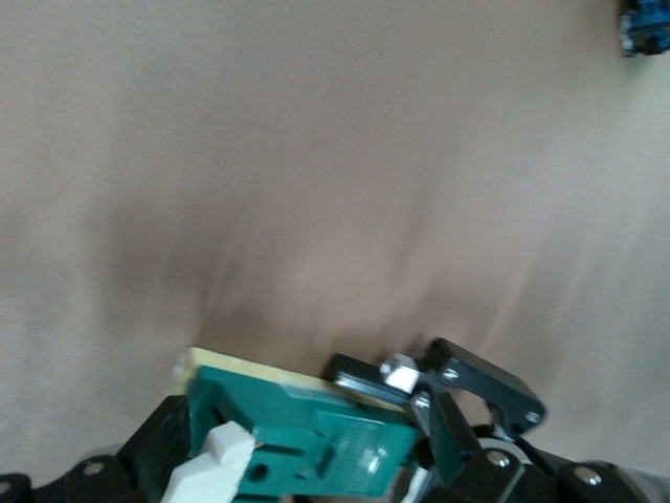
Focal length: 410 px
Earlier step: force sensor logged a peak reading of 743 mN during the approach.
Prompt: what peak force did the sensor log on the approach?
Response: The peak reading was 743 mN.

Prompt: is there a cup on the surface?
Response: No, no cup

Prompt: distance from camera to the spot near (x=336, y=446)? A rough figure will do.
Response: 184mm

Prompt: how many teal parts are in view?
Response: Just one

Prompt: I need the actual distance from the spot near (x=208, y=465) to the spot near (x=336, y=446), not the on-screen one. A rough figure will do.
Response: 76mm

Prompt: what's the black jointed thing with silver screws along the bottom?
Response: It's the gripper, with its black fingers and linkages.

